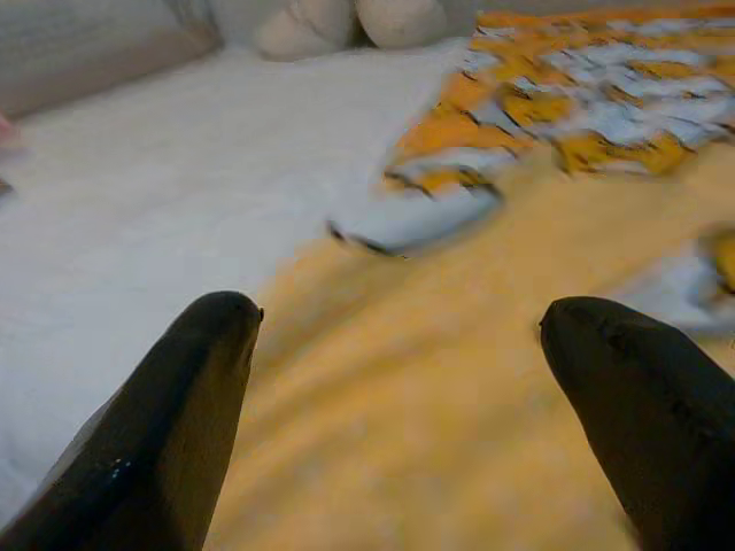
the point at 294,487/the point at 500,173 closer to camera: The point at 294,487.
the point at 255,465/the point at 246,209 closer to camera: The point at 255,465.
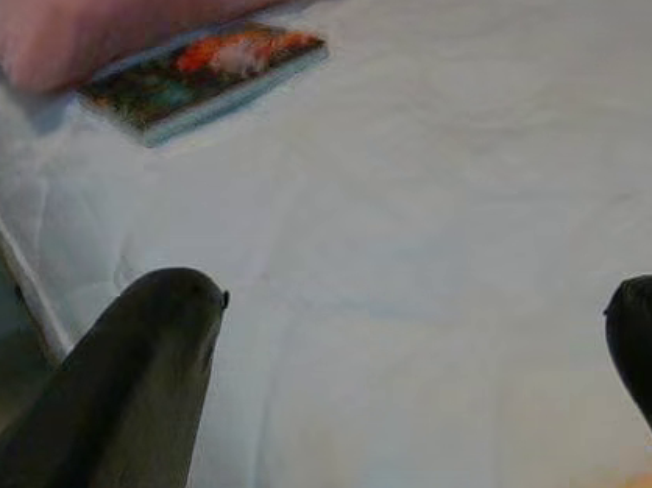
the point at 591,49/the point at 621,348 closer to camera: The point at 621,348.
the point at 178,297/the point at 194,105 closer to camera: The point at 178,297.
